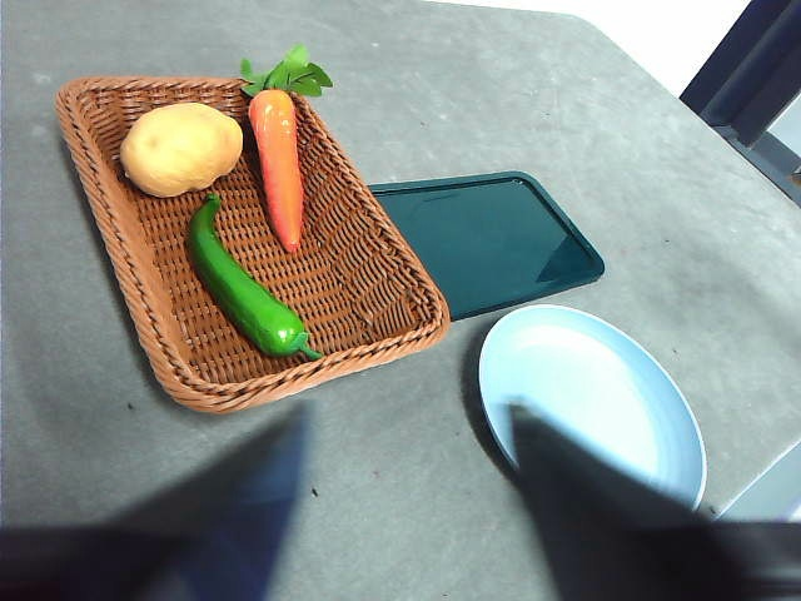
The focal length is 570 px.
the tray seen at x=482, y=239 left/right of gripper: right
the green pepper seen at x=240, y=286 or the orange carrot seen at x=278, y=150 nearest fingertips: the green pepper
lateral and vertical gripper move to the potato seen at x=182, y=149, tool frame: left 16.7 cm, then up 3.0 cm
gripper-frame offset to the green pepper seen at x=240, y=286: left 11.4 cm, then down 5.2 cm, then forward 24.7 cm
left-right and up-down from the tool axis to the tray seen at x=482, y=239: right 7.2 cm, then down 6.9 cm
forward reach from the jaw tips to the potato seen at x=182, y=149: 31.6 cm
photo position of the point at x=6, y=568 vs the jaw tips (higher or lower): lower
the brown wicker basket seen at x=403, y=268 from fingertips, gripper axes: left 0.5 cm, then down 5.3 cm, then forward 28.7 cm
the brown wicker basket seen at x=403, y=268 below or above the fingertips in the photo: above
